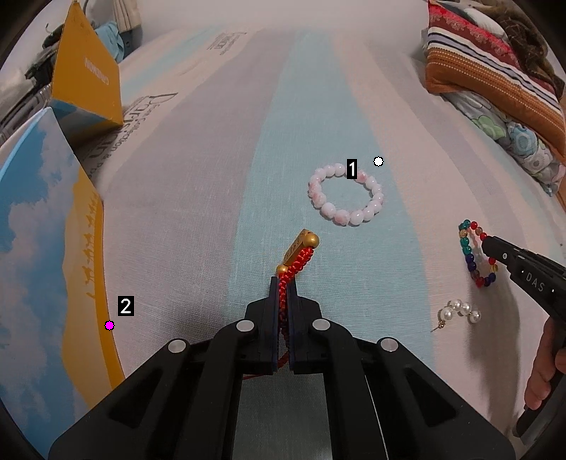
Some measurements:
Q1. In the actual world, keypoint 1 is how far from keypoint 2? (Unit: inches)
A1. ~11.7 inches

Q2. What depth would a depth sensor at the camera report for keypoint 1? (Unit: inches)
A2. ~8.7 inches

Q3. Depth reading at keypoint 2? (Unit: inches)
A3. ~4.3 inches

